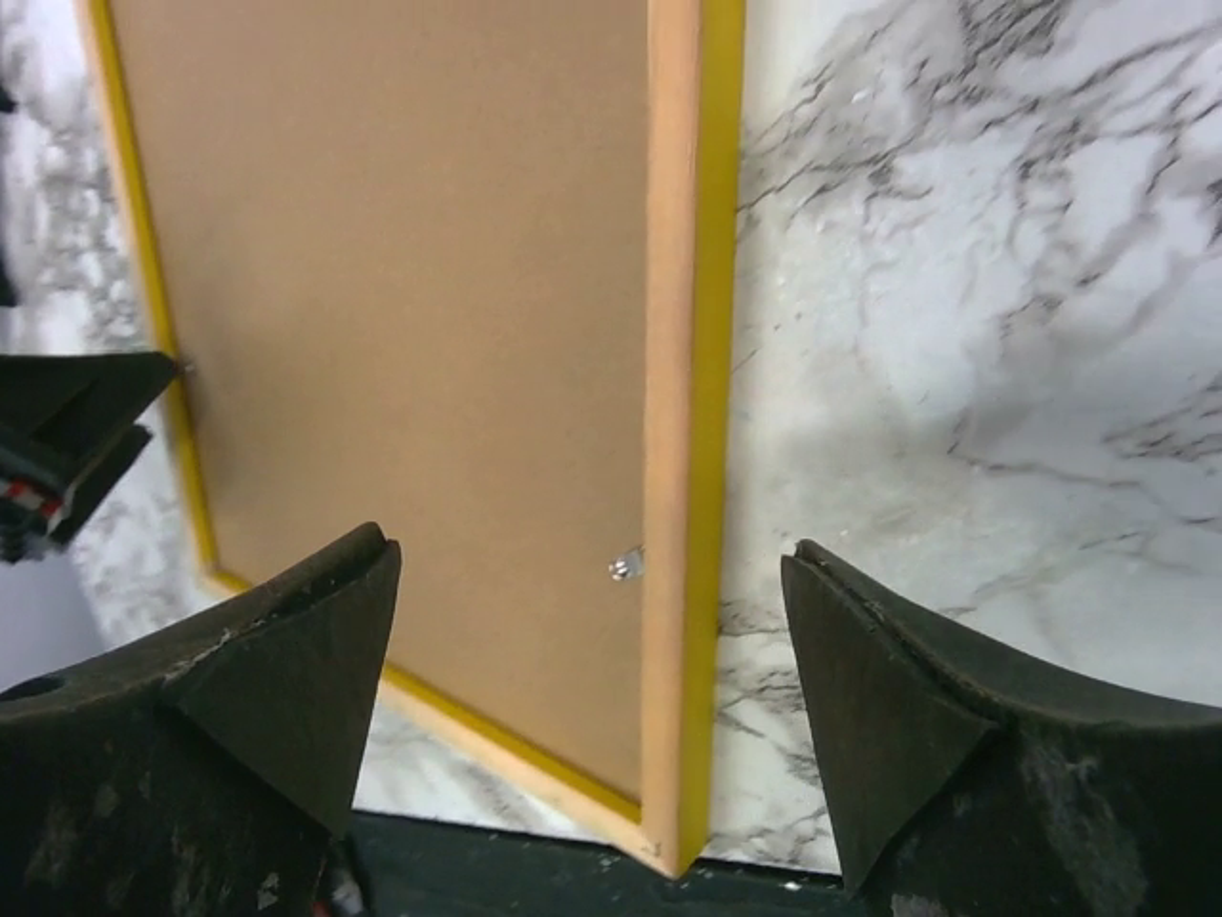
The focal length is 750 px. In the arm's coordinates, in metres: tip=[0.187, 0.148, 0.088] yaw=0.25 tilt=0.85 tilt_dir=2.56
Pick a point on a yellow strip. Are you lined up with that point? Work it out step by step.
Yellow strip: at (697, 725)
Where the gripper would land if it went straight down: (769, 469)
Gap right in the picture ≈ -0.019 m
Gap up in the picture ≈ -0.088 m
Picture right, in the arm's axes = (cos(yaw), sin(yaw)) = (cos(0.25), sin(0.25)) = (0.969, 0.247)
Picture up, in the arm's axes = (-sin(yaw), cos(yaw)) = (-0.247, 0.969)
Move = gap right × picture right + gap up × picture up = -0.019 × (0.969, 0.247) + (-0.088) × (-0.247, 0.969) = (0.003, -0.090) m
Target = tip + move = (0.187, 0.148) + (0.003, -0.090) = (0.190, 0.058) m
Length of the move = √(0.003² + (-0.090)²) = 0.090 m
Lined up (within 0.02 m)? 0.090 ≥ 0.02, so no
